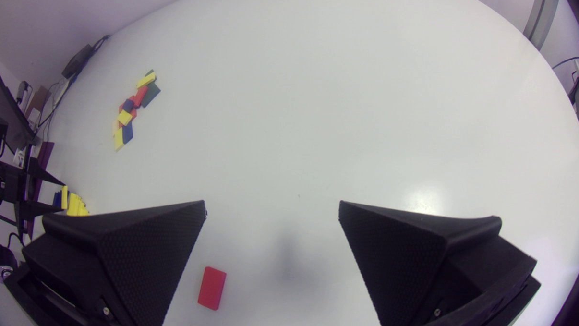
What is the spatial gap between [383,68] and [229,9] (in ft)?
1.188

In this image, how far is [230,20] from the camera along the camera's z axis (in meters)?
0.358

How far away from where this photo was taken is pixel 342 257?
0.173 m

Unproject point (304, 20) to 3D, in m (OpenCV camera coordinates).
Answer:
(0.028, -0.235, 0.308)

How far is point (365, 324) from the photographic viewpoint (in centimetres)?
14.4

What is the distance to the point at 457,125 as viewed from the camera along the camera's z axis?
193 millimetres

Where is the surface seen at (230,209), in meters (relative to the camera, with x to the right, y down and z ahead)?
(-0.057, 0.046, 0.209)

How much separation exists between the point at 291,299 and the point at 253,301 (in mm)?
34

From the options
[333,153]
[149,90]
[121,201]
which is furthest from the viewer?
[149,90]

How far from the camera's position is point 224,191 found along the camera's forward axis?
217 mm

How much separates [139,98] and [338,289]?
39.6cm

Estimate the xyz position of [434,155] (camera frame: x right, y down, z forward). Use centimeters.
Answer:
(14.7, -0.5, 18.8)

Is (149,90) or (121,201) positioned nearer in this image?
(121,201)

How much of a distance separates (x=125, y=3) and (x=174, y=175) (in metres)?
0.830

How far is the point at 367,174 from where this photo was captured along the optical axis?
7.74 inches

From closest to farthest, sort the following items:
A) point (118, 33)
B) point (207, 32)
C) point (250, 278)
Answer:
point (250, 278) → point (207, 32) → point (118, 33)

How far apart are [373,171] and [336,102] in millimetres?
87

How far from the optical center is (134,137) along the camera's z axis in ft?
0.924

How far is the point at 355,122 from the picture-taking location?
21.9 cm

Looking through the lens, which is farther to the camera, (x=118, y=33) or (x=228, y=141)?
(x=118, y=33)

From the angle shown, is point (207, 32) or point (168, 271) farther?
point (207, 32)

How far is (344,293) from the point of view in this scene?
0.160 meters

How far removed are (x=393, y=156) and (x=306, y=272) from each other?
0.134 metres
